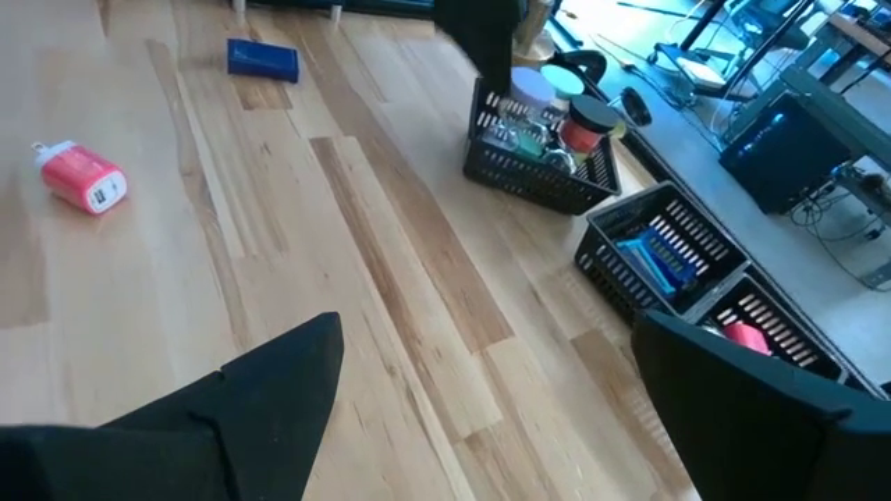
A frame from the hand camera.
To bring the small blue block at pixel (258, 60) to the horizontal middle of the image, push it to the right.
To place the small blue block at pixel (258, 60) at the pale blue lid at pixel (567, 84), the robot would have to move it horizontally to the right in the image.
